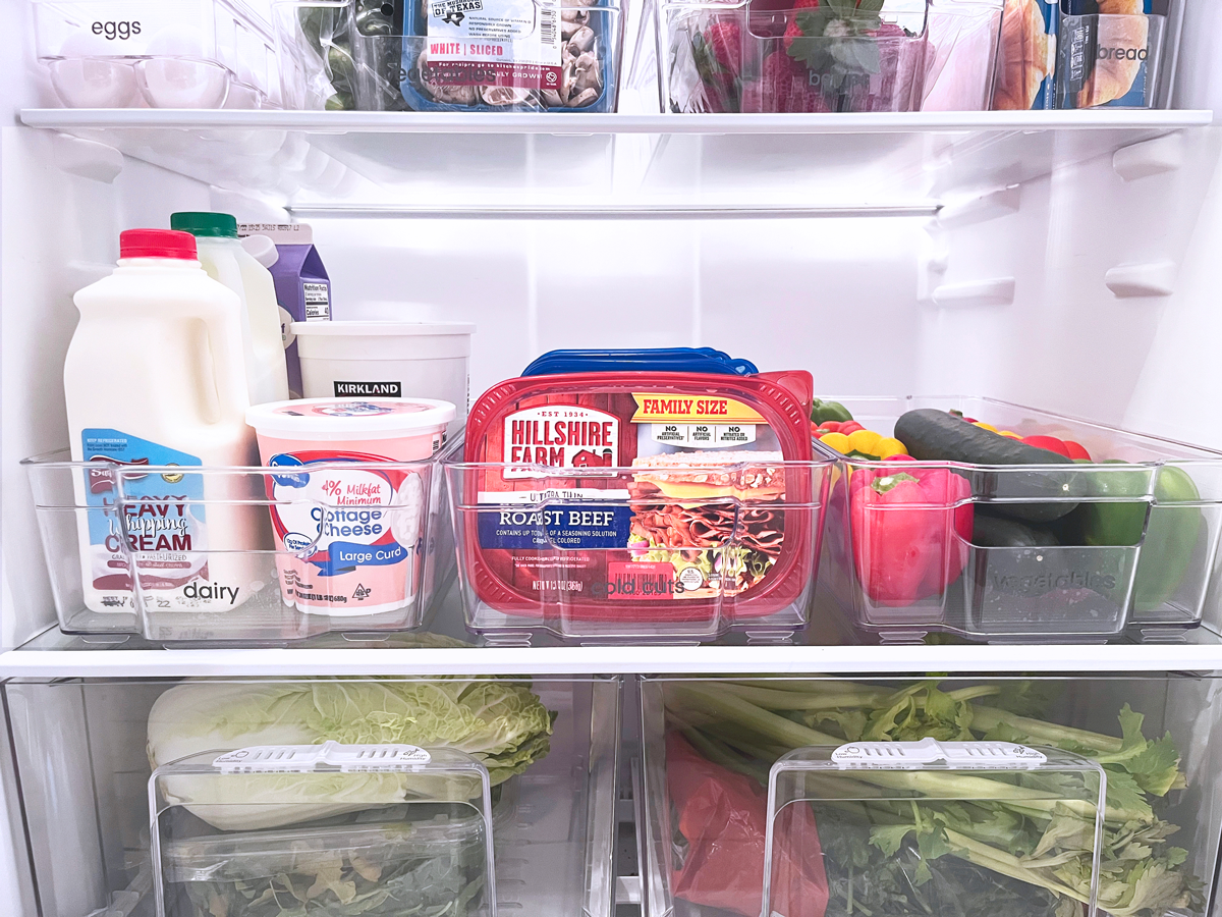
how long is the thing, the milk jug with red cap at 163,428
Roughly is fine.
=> Around 225 mm.
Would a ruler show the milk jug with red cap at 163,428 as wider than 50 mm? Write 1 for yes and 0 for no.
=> 1
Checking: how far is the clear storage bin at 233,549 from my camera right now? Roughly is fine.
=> Around 726 mm.
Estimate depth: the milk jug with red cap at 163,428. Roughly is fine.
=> Around 711 mm.
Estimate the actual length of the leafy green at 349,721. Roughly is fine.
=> Around 265 mm.
